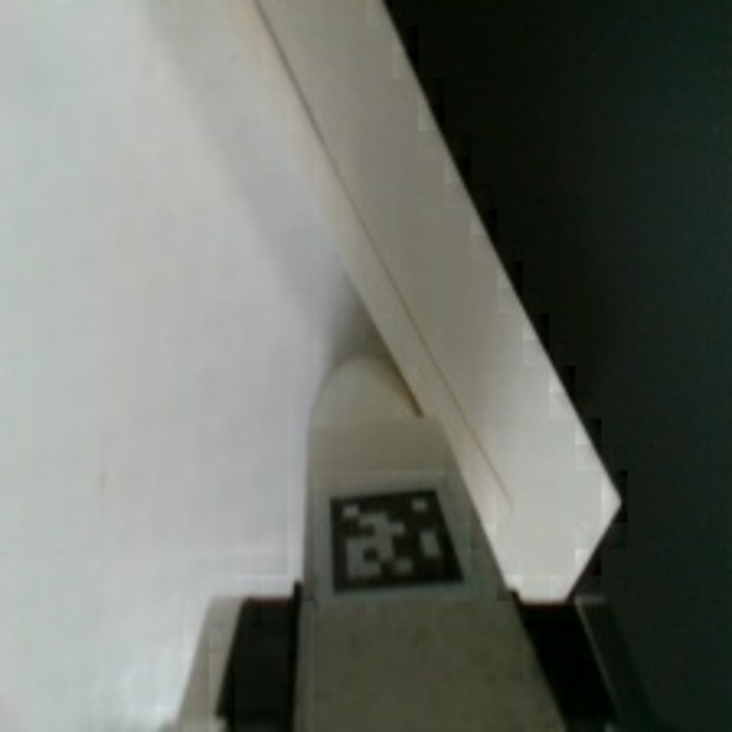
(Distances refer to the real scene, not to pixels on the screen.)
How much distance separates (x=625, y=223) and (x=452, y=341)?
0.214ft

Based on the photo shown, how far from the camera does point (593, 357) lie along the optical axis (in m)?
0.155

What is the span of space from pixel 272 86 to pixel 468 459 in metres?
0.067

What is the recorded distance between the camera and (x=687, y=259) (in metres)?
0.154

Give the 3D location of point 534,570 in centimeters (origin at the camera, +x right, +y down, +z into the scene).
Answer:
(4.1, 3.0, 13.1)

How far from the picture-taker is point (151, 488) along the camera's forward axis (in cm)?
14.9

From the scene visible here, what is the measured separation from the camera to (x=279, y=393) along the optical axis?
0.148 meters

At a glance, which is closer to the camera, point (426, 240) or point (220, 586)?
point (426, 240)

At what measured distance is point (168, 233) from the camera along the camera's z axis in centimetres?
14.0

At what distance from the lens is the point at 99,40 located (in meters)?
0.132

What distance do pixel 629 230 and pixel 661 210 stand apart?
0.010 metres

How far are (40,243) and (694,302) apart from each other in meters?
0.186

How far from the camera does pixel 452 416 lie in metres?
0.125

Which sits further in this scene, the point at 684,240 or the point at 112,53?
the point at 684,240

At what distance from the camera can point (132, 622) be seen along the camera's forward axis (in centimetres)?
15.4

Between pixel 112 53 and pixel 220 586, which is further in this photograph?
pixel 220 586

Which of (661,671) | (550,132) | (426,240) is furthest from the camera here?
(661,671)

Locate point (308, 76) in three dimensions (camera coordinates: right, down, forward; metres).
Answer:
(-0.014, -0.035, 0.113)

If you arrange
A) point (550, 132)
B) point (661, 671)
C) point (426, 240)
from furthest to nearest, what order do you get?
point (661, 671)
point (550, 132)
point (426, 240)

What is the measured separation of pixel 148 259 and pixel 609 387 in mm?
135

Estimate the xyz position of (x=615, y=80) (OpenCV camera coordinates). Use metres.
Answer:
(0.069, -0.044, 0.146)

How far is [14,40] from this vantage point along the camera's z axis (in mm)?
131
